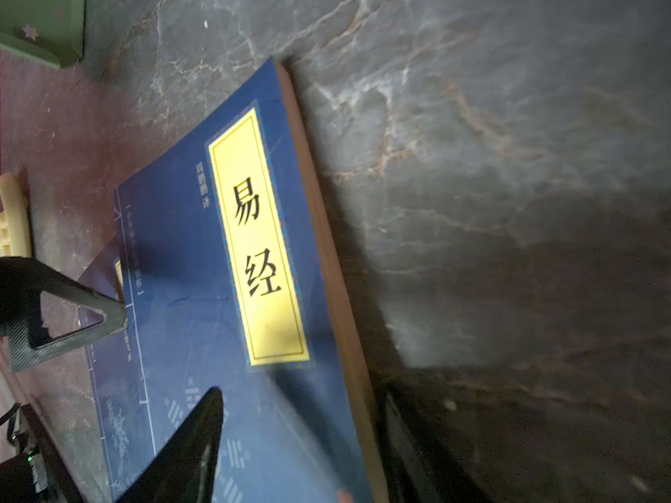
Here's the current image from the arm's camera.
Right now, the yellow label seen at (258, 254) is 5 cm from the gripper tips.
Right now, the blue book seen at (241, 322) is 4 cm from the gripper tips.
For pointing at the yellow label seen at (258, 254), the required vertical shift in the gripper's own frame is up.
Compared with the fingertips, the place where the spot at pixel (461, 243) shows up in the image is higher.
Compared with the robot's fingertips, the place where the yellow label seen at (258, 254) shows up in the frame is higher.
